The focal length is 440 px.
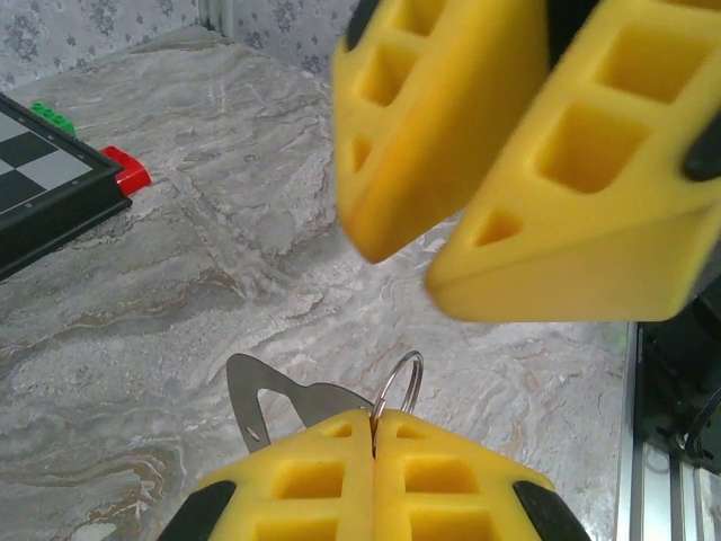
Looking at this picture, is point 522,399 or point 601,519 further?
point 522,399

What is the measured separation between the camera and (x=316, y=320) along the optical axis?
1.219 feet

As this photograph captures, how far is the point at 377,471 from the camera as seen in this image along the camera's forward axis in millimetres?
66

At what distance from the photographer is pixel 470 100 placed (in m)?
0.080

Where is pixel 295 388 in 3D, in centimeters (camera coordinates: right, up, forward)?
(-5.2, -8.7, 32.8)

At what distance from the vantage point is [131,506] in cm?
25.9

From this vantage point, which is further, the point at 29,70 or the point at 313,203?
the point at 29,70

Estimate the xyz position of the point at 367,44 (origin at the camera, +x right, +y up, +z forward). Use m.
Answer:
(0.000, 0.041, 0.080)

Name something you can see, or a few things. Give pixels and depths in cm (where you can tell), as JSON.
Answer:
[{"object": "keyring", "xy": [400, 383]}, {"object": "red block", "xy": [127, 171], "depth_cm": 42.0}]

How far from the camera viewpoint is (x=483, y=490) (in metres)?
0.061

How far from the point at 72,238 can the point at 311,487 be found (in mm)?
395

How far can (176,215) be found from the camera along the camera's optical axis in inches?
16.53

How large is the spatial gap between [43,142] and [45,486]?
294mm

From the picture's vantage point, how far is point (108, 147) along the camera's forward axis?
0.436m

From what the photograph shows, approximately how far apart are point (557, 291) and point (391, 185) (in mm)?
32

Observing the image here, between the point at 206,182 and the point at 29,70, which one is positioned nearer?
the point at 206,182

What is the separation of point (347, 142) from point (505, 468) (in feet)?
0.196

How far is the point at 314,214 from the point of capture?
45.7 cm
